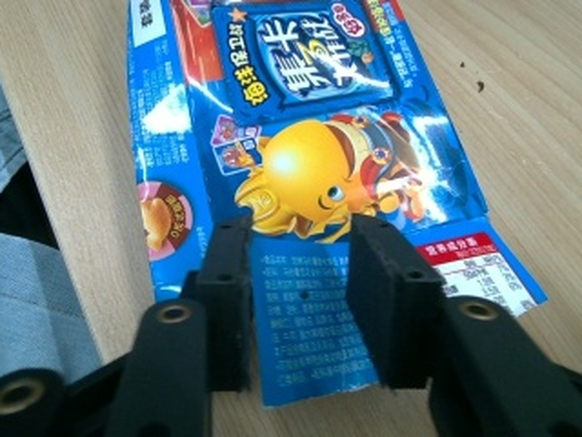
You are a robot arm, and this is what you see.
(1) What's the depth of the snack packet at pixel (x=319, y=182) in this frame?
Solution: Its depth is about 13.1 centimeters.
(2) What's the distance to pixel (x=450, y=124) from the camera position?
Solution: Around 14.5 centimeters.
(3) How far is pixel (x=155, y=68) from where the picture was taken?
Solution: I'd estimate 13.9 centimeters.
(4) Depth estimate for pixel (x=73, y=343), please.
Solution: That's 14.9 centimeters.
